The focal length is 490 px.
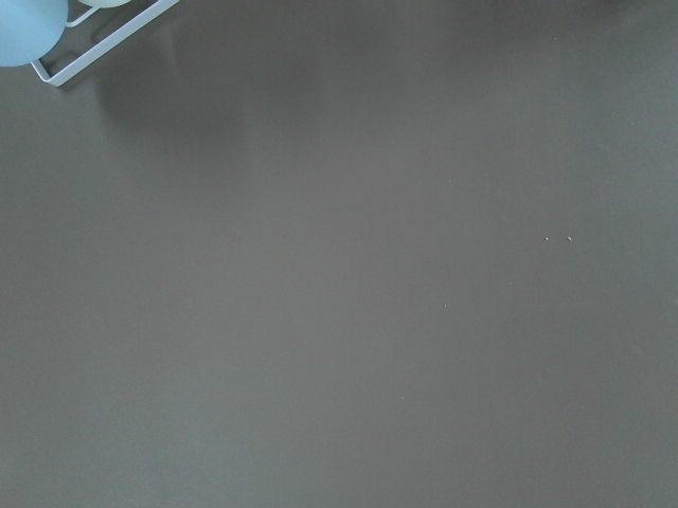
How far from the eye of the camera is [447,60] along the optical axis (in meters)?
0.385

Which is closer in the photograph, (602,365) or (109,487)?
(602,365)

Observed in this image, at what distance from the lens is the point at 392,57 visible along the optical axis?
38.7cm

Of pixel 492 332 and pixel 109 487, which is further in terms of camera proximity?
pixel 109 487

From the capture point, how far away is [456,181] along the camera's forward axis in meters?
0.392

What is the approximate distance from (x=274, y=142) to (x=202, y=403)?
227 millimetres

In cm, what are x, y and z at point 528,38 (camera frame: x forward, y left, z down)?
(38.0, -14.6, -16.9)

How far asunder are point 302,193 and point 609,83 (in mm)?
253

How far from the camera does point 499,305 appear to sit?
397 millimetres

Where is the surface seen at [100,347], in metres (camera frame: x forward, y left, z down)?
(0.419, 0.203, 0.077)

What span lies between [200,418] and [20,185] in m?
0.248

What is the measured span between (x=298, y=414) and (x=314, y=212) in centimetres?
17.0

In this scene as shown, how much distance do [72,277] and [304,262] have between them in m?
0.197

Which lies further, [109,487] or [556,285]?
[109,487]

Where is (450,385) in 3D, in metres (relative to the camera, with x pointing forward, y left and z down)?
(0.405, -0.091, 0.106)

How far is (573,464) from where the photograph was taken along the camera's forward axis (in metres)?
0.404

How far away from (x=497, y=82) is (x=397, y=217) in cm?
13.0

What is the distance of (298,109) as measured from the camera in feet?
1.293

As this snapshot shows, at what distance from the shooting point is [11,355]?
0.424 metres

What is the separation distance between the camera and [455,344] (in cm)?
40.2

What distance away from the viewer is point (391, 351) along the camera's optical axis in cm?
40.5
